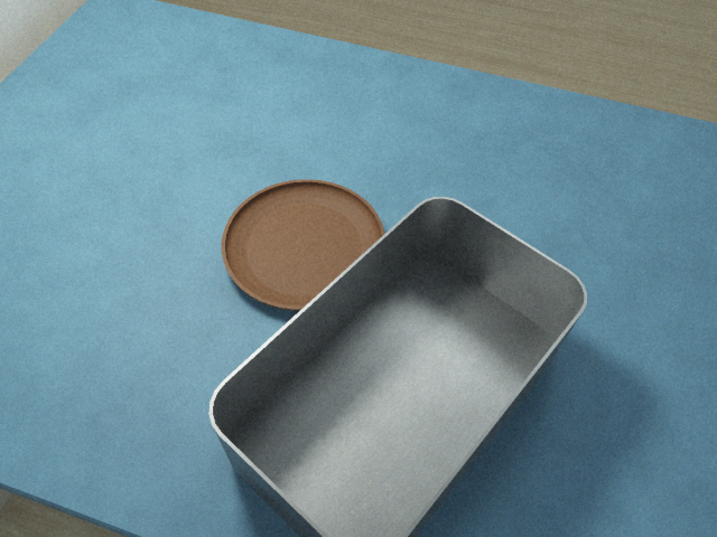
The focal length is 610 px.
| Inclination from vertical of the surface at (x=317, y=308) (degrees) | 1 deg |
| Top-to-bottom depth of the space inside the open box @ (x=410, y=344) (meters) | 0.094 m |
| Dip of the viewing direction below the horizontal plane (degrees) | 55 deg |
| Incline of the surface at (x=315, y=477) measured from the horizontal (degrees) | 0 deg |
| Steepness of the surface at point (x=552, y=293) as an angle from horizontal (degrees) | 90 deg |
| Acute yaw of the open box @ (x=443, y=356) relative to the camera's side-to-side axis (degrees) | 49 deg |
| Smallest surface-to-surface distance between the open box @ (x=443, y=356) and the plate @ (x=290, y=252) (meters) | 0.009 m |
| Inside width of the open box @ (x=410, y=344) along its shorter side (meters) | 0.169 m |
